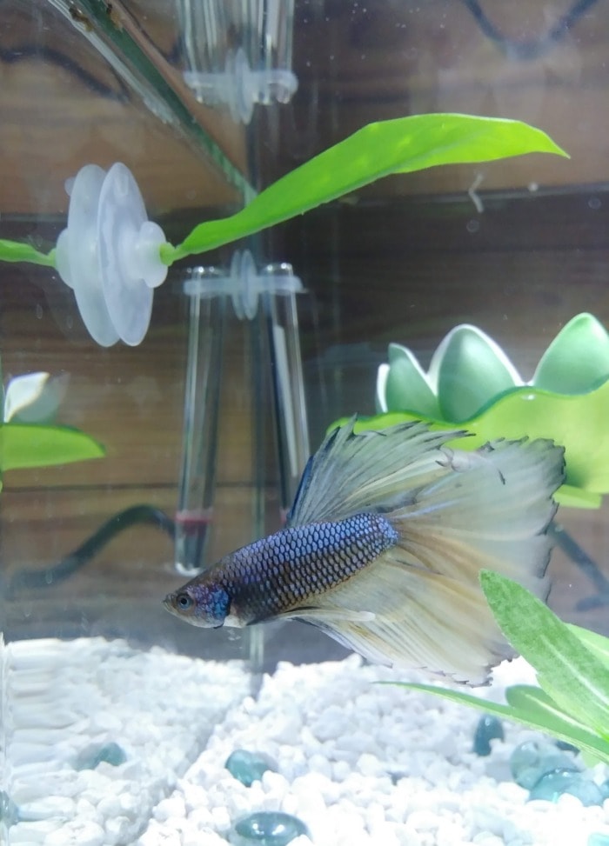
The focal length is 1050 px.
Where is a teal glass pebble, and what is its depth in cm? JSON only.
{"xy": [267, 829], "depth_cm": 19.1}
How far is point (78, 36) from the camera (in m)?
0.191
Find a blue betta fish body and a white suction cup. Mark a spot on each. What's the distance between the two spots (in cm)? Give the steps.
Blue betta fish body: pixel (394, 547), depth ≈ 17.0 cm
White suction cup: pixel (111, 255), depth ≈ 18.6 cm
Offset in the image plane ≈ 7.0 cm
Depth offset = 18.6 - 17.0 = 1.6 cm
Straight-line distance = √(offset in the image plane² + depth offset²) = √(7.0² + 1.6²) = 7.2 cm
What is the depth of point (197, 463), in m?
0.236
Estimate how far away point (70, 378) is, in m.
0.187
